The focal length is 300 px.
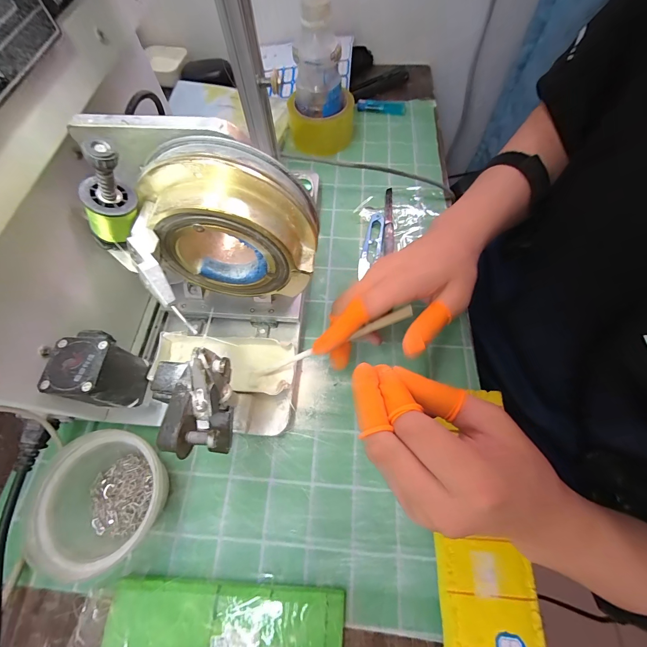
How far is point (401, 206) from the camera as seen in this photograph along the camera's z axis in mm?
417

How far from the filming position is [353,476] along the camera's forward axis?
280 millimetres

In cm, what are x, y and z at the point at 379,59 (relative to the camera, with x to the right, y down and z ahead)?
(10.3, -48.1, 55.1)

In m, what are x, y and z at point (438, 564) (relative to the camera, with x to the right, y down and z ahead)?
(0.090, 0.187, 0.235)

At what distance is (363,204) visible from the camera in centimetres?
41.8

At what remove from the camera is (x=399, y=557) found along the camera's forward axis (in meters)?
0.25

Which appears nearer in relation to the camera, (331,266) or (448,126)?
(331,266)

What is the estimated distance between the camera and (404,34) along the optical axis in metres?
0.53

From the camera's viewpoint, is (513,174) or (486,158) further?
(486,158)

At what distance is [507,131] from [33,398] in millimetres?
738

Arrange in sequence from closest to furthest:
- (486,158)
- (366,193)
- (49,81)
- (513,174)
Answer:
(49,81)
(513,174)
(366,193)
(486,158)

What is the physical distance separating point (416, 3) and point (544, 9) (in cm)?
19.2

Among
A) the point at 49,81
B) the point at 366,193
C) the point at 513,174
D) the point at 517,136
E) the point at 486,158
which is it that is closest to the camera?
the point at 49,81

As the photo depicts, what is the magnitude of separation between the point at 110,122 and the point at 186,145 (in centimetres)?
4.6

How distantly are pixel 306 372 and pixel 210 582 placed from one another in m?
0.19

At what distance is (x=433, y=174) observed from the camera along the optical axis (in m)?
0.45

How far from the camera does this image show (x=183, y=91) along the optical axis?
510mm

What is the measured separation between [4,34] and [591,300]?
1.622ft

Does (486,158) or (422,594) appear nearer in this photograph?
(422,594)

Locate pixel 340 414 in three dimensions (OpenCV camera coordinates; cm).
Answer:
(1.8, 9.1, 30.4)

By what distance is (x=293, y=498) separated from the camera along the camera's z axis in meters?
0.27

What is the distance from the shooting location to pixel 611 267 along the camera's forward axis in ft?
1.03

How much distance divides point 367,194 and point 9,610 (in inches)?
21.74
